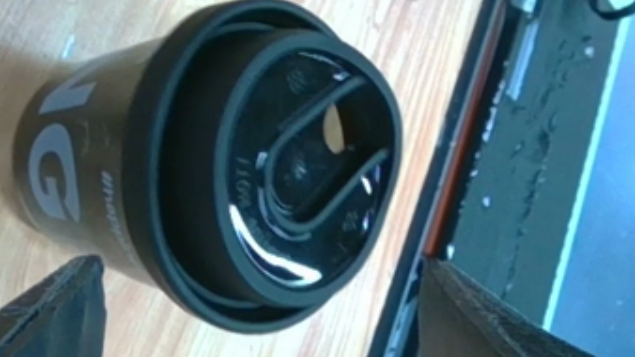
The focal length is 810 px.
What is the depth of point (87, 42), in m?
0.28
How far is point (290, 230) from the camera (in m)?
0.20
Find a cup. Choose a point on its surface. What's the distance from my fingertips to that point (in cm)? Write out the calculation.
Where the fingertips would meet: pixel (260, 282), depth ≈ 14.9 cm
Cup: pixel (205, 147), depth ≈ 18.3 cm
Forward = object depth − fingertip depth = 18.3 − 14.9 = 3.4 cm
Right of the fingertips ≈ -1.3 cm
Down from the fingertips ≈ -2.6 cm
Straight-line distance = √(forward² + right² + down²) = √(3.4² + (-1.3)² + (-2.6)²) = 4.5 cm
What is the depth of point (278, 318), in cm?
21.5
